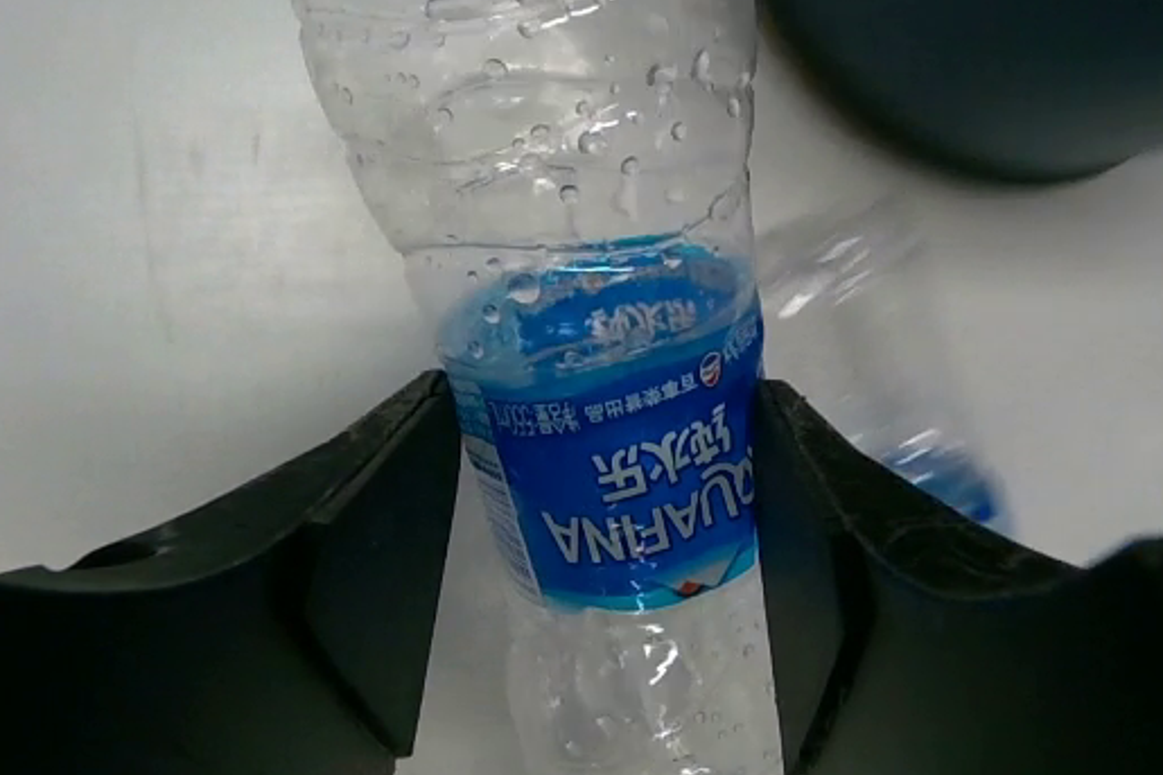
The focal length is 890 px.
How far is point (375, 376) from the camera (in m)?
0.271
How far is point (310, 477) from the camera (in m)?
0.097
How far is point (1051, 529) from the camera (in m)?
0.338
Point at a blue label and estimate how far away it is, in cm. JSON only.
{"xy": [613, 468], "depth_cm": 12.9}
